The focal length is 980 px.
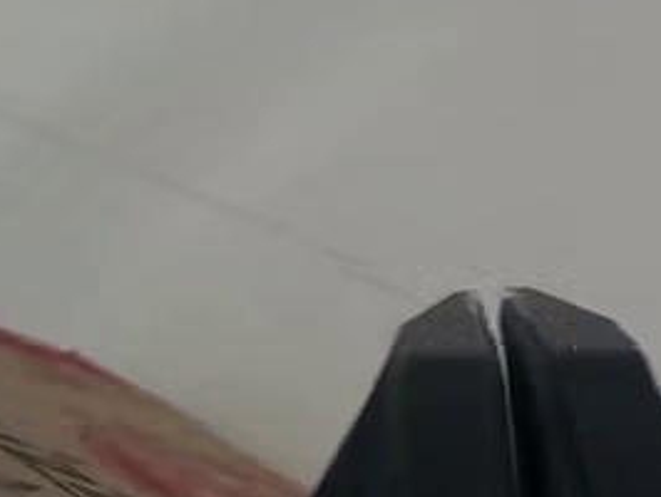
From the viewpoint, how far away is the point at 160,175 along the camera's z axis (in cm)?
46.9

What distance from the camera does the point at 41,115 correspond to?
0.533 metres

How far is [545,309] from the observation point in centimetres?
8.6

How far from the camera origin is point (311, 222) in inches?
16.53

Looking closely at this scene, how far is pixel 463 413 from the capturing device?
69 millimetres

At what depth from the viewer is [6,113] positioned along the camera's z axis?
54.4cm

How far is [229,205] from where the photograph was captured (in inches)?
17.35

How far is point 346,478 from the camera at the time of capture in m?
0.069

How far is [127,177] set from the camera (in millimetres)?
474
